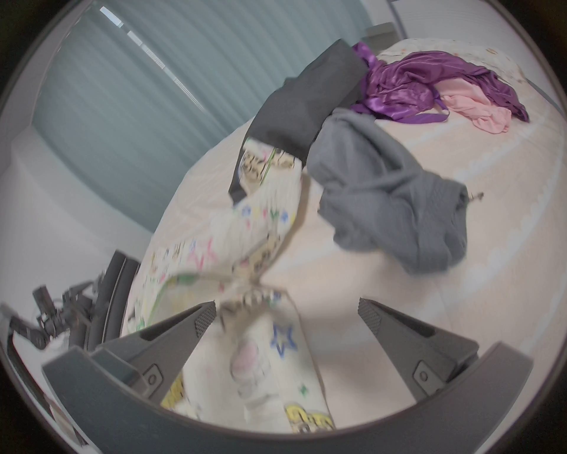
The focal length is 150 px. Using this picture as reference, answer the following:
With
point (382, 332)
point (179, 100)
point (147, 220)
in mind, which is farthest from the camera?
point (147, 220)

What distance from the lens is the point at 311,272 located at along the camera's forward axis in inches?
4.83

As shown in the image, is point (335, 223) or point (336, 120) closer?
point (335, 223)

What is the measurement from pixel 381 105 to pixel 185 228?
0.486 metres

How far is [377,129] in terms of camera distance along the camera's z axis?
0.100 m

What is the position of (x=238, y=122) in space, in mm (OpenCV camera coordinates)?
(-364, -851, 1064)

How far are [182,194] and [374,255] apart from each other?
76.7cm

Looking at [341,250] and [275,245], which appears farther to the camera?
[275,245]

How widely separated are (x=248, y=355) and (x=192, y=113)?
147.0 centimetres

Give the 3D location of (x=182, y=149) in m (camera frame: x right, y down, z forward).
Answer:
(-0.893, -0.694, 1.117)

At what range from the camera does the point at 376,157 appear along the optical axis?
0.332ft

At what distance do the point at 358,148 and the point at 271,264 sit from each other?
0.429 feet

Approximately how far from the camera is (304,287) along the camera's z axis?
11.8 cm

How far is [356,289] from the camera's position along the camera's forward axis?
0.097 meters

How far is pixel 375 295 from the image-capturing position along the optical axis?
8.8 centimetres

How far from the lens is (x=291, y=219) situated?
0.145 meters

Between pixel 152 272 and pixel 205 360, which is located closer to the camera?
pixel 205 360

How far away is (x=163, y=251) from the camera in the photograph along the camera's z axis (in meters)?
0.350

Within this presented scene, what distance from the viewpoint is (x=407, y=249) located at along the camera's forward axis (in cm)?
6.5

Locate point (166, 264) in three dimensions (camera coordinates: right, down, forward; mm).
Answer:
(-269, 85, 294)

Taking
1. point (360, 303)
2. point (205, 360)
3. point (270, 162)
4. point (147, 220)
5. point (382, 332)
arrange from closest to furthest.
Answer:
point (382, 332) → point (360, 303) → point (205, 360) → point (270, 162) → point (147, 220)

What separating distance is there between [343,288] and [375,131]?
5.00 inches

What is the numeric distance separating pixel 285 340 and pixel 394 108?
33.1 centimetres
